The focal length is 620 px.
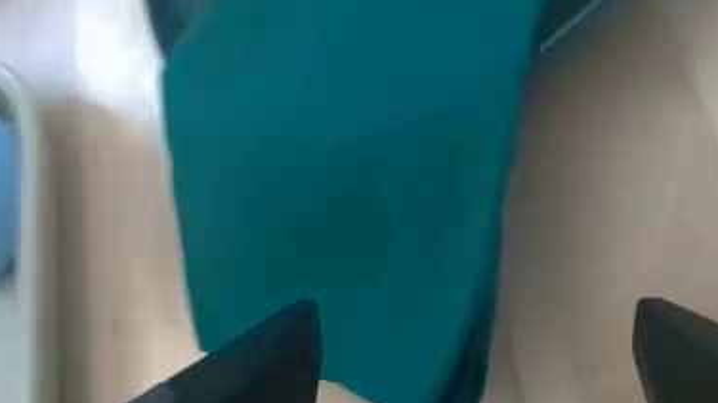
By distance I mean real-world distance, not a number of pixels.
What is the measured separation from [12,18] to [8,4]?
0.01 m

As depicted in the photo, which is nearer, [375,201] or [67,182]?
[375,201]

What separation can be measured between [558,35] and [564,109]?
31mm

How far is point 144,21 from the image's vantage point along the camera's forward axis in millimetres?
284

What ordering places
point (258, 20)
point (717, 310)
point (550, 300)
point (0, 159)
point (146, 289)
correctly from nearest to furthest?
point (717, 310) < point (550, 300) < point (258, 20) < point (146, 289) < point (0, 159)

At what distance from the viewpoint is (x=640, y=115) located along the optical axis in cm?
14.6

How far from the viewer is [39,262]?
25.9 centimetres

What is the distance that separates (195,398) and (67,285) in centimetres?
22.5

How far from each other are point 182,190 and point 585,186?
0.12 meters

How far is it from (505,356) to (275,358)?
8.7 cm

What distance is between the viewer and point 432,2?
153 mm

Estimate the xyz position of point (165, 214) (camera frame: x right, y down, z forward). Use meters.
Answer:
(-0.074, 0.005, 0.244)

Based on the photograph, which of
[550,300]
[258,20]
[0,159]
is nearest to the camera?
[550,300]

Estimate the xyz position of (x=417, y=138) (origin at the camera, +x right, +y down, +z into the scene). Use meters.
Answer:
(0.014, -0.015, 0.143)

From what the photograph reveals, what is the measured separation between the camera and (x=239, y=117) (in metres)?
0.18

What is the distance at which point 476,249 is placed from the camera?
0.13 meters

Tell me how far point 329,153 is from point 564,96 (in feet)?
0.21

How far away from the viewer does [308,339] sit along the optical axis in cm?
9.7

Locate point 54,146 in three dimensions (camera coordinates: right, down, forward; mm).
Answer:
(-142, -26, 303)

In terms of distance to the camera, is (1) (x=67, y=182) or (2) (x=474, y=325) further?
(1) (x=67, y=182)

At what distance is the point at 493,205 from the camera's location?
12.7 cm

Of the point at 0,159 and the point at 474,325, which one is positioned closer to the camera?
the point at 474,325

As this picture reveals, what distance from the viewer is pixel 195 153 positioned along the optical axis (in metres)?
0.19
